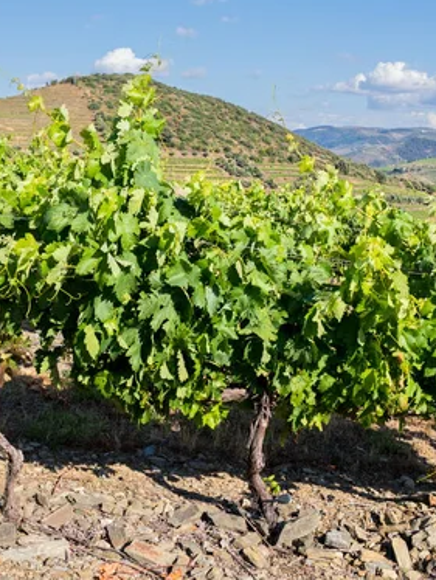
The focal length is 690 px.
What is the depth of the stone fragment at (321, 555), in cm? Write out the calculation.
Edge pixels: (304, 554), (343, 554)
Real size ≈ 29.0 cm
Size in the image = 343 - 304 = 39 px
Distance from the camera = focal length · real size / size in the image = 690 · 29.0 / 39 = 513.1 cm
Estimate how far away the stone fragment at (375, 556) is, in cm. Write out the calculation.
Edge pixels: (359, 557), (388, 559)
Real size ≈ 21.8 cm
Size in the image = √((388 - 359)² + (559 - 557)²) = 29 px
Distance from the camera = focal length · real size / size in the image = 690 · 21.8 / 29 = 518.7 cm
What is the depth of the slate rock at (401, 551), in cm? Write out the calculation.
Edge pixels: (396, 535), (406, 571)
Real size ≈ 27.6 cm
Size in the image = √((406 - 396)² + (571 - 535)²) = 37 px
Distance from the camera = focal length · real size / size in the image = 690 · 27.6 / 37 = 514.7 cm
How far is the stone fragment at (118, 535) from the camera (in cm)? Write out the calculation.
Edge pixels: (116, 521), (116, 549)
Real size ≈ 20.6 cm
Size in the image = 549 - 521 = 28 px
Distance from the camera = focal length · real size / size in the image = 690 · 20.6 / 28 = 507.6 cm
